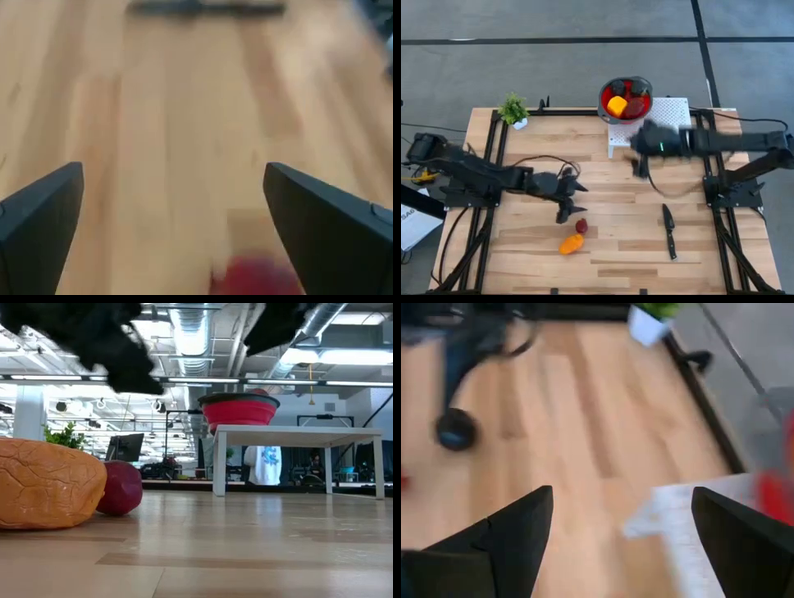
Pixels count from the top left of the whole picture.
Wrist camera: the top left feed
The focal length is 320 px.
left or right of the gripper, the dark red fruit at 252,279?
right

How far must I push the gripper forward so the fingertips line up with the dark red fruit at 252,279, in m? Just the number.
0.075

